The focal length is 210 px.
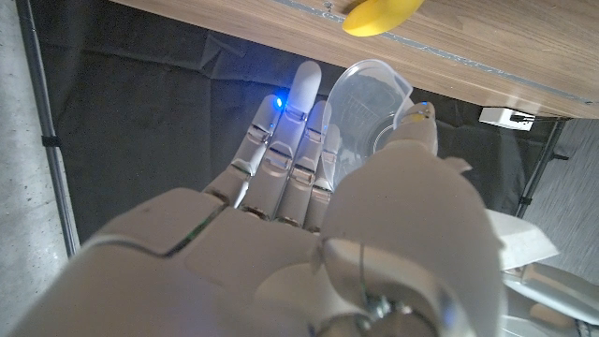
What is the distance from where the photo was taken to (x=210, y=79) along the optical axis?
0.538 meters

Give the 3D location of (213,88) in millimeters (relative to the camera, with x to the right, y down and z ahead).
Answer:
(-235, -212, 546)

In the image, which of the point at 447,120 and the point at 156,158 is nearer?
the point at 156,158

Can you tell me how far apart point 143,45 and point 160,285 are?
64.6 centimetres

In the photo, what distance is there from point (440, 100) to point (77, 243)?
3.855 feet

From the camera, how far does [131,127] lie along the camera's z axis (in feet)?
1.789

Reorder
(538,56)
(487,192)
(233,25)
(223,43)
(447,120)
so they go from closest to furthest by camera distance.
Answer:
(538,56) < (233,25) < (223,43) < (447,120) < (487,192)

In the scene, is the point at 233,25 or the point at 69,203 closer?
the point at 233,25

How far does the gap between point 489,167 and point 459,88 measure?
362 mm

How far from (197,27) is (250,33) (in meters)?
0.147

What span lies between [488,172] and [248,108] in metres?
0.847

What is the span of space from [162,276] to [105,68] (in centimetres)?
68.2

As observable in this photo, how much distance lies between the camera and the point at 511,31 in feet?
0.843

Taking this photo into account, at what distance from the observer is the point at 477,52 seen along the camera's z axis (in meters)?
0.330

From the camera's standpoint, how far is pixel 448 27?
276 millimetres

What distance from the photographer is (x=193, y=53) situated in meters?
0.516

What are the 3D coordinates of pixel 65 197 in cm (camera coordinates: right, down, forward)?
(-65.4, 5.4, 57.1)

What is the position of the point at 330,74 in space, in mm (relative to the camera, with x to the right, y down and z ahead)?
(77, -260, 577)

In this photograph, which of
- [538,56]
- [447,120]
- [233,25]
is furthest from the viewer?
[447,120]

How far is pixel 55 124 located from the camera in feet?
1.698

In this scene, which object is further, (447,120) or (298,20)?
(447,120)

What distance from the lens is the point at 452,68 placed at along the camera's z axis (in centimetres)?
42.3

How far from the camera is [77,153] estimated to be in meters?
0.545
